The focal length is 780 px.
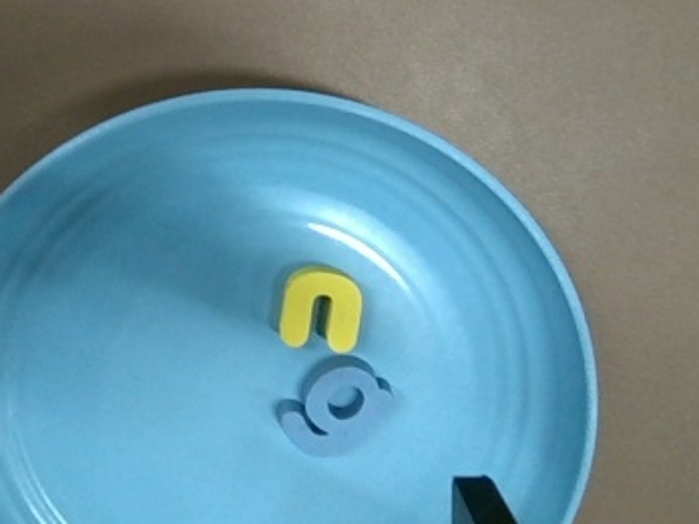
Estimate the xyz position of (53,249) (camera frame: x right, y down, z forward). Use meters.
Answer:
(-0.086, -0.003, 0.219)

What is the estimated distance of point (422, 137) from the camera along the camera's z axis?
20.6 centimetres

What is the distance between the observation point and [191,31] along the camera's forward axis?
0.22m

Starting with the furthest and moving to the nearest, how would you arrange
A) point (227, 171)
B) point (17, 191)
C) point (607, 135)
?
point (607, 135), point (227, 171), point (17, 191)

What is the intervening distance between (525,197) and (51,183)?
14.0 cm

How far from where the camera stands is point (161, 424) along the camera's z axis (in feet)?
0.79

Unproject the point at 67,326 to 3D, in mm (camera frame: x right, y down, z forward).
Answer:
(-85, 19, 229)

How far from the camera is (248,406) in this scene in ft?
0.80

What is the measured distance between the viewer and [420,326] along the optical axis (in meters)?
0.24

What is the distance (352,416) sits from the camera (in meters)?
0.24

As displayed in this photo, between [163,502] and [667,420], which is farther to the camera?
[667,420]

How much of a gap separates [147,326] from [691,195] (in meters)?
0.17

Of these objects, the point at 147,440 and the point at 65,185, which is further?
the point at 147,440

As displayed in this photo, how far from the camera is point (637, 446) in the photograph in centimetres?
26.9

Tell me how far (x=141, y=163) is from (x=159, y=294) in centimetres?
4.1

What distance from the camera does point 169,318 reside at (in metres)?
0.23

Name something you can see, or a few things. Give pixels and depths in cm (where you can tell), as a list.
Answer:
- yellow arch-shaped letter (322, 282): 23.0 cm
- greyish-blue ring-shaped letter (336, 404)

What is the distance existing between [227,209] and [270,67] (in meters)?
0.04
